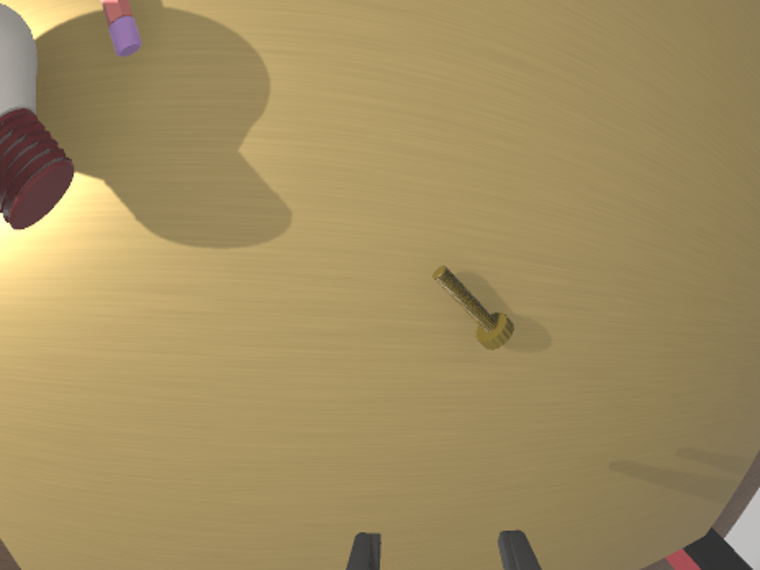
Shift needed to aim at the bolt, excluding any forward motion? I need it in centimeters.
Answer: Translate 2 centimetres to the right and 3 centimetres up.
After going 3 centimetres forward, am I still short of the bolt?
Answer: Yep
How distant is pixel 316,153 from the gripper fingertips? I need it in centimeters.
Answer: Around 12 centimetres, I'd say.
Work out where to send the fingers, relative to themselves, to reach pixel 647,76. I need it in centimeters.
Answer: Estimate: 10 centimetres to the right, 14 centimetres up and 10 centimetres forward.
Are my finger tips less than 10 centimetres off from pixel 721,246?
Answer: Nope
